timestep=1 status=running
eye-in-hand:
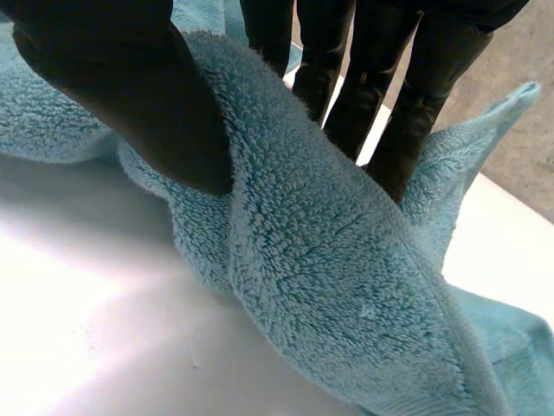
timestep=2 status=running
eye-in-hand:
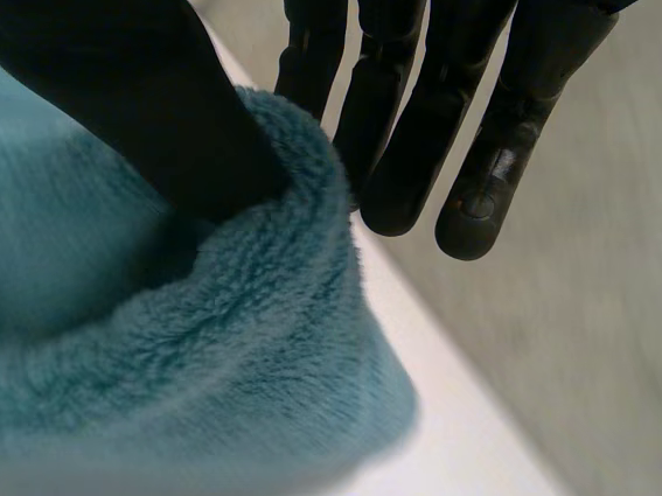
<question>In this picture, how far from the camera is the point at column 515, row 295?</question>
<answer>56.9 centimeters</answer>
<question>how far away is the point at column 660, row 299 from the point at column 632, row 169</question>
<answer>14.4 centimeters</answer>
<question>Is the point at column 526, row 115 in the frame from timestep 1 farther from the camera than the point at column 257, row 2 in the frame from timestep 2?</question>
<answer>no</answer>
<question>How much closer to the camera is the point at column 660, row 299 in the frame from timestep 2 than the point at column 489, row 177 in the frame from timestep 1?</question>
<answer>10.3 centimeters</answer>
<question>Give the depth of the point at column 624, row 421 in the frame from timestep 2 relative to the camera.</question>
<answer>51.2 centimeters</answer>
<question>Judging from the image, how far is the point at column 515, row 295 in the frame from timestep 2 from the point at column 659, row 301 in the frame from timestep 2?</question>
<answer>14.5 centimeters</answer>
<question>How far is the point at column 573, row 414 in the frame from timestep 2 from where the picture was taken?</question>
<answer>53.6 centimeters</answer>
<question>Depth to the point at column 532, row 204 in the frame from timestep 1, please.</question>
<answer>56.4 centimeters</answer>
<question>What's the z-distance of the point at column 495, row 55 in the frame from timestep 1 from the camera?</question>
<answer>55.9 centimeters</answer>
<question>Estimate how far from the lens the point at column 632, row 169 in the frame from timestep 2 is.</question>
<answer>51.0 centimeters</answer>
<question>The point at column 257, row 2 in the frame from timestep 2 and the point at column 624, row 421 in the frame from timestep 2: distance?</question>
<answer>80.5 centimeters</answer>
